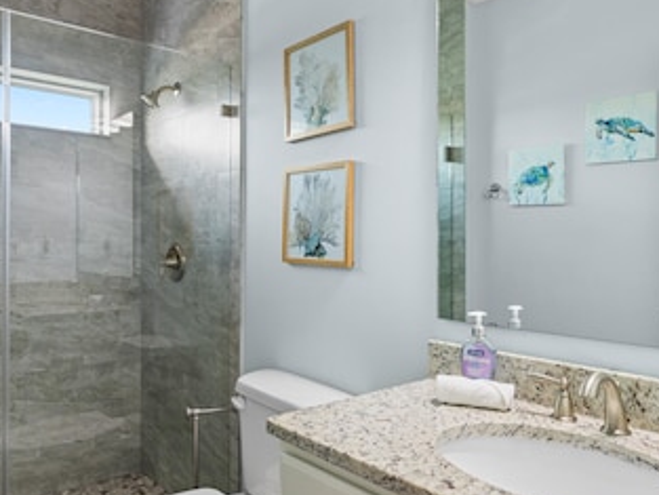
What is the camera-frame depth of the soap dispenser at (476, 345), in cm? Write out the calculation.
Opposite edges: (478, 310), (478, 379)
Physical size across the view ≈ 15.3 cm
Size in the image = 379 - 310 = 69 px
Focal length ≈ 550 px
Distance from the camera = focal length * physical size / size in the image = 550 * 15.3 / 69 = 122.0 cm
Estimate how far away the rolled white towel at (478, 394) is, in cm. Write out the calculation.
Opposite edges: (433, 387), (514, 397)
Physical size across the view ≈ 16.9 cm
Size in the image = sqrt((514 - 433)^2 + (397 - 387)^2) = 82 px
Distance from the camera = focal length * physical size / size in the image = 550 * 16.9 / 82 = 113.4 cm
